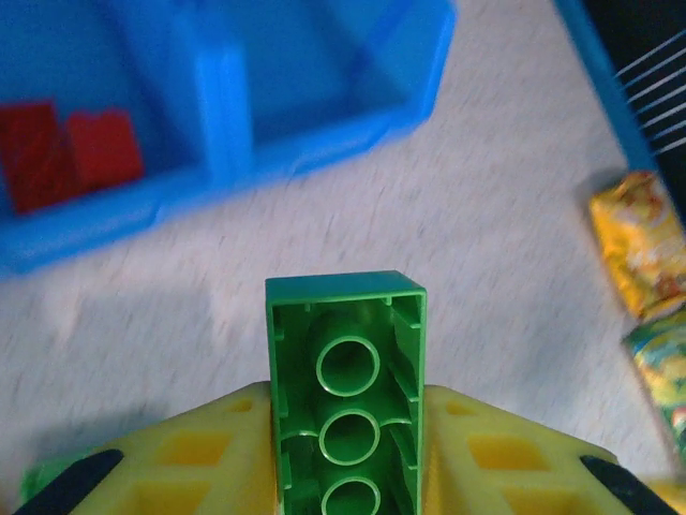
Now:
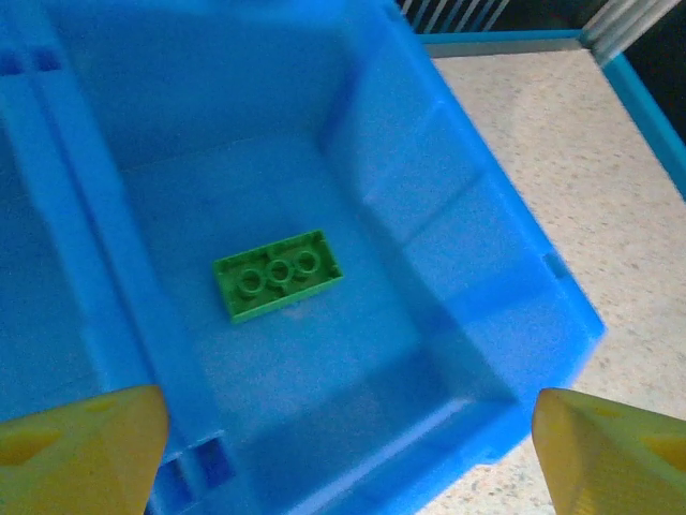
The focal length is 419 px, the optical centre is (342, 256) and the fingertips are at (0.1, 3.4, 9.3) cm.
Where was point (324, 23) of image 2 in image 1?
out of view
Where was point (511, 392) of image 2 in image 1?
[403, 96]
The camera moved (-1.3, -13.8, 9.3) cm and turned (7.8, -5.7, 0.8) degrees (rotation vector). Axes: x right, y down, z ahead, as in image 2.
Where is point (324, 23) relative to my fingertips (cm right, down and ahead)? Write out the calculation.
In image 1: out of view, so can't triangulate
Estimated depth ~ 20.4 cm
Right of the camera ~ -0.9 cm
Down from the camera ~ -11.5 cm
Offset = (right, down, depth) - fingertips = (-0.9, -11.5, 20.4) - (0.1, 3.4, 9.3) = (-1.0, -14.9, 11.1) cm
Between the fingers? no
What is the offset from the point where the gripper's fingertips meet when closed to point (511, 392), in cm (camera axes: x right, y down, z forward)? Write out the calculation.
In image 1: (403, 96)
Lens distortion: small
Corrected for the turn = (403, 96) rotated by (-7.8, 5.7, -0.8) degrees = (441, 155)
Disparity in y = 155 - 392 = -237 px
Pixels from centre = 155 - 256 = -101 px
Depth = (focal length * move down - pixels from centre * move ahead) / disparity = (419 * (-13.8) - (-101) * 9.3) / (-237) = (-5782.2 - (-939.3)) / (-237) = -4842.9 / (-237) = 20.4 cm
Right of the camera = (x - centre x) * depth / focal length = (511 - 342) * 20.4 / 419 = 8.2 cm
Down from the camera = (y - centre y) * depth / focal length = (392 - 256) * 20.4 / 419 = 6.6 cm
Offset = (right, down, depth) - fingertips = (8.2, 6.6, 20.4) - (0.1, 3.4, 9.3) = (8.1, 3.2, 11.1) cm
Between the fingers? no
